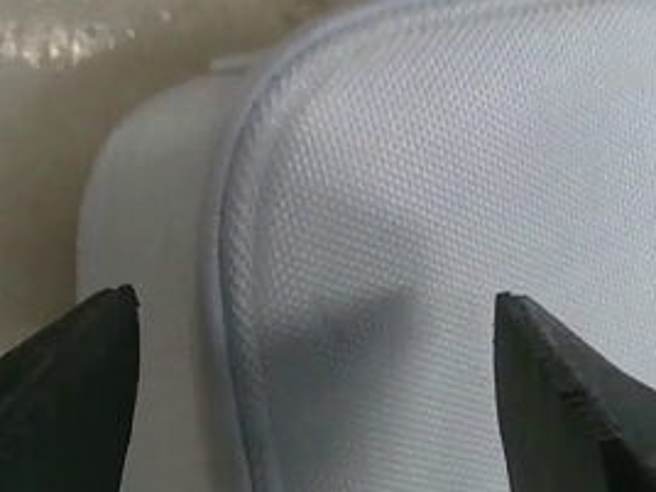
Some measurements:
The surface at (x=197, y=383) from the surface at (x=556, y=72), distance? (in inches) ~3.2 inches
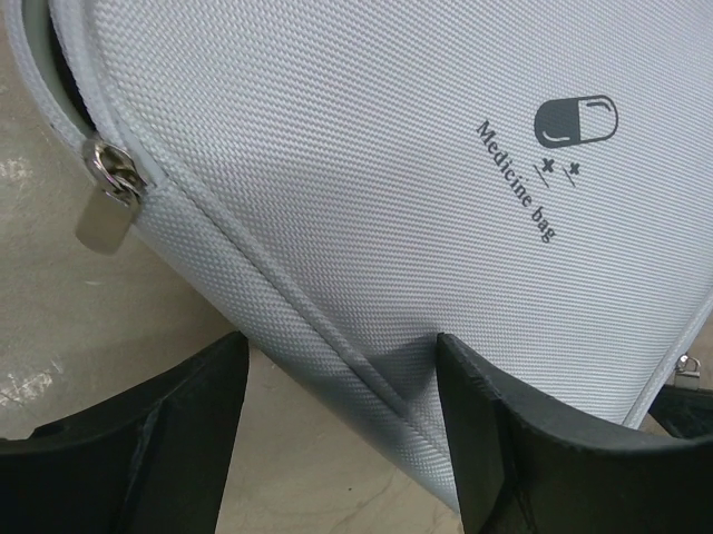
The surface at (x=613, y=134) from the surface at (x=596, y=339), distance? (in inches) ~3.1 inches
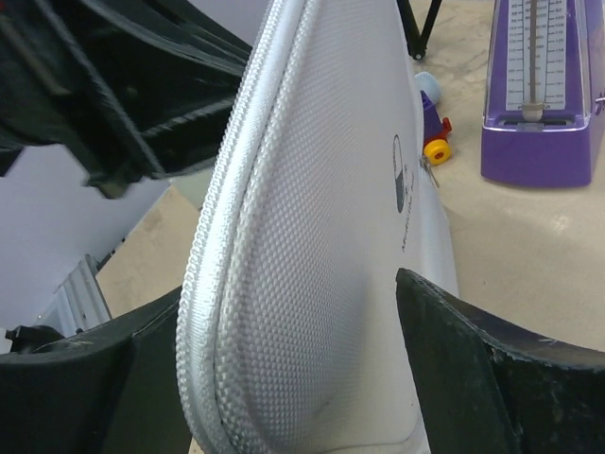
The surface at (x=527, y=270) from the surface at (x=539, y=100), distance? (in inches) ~5.5 inches
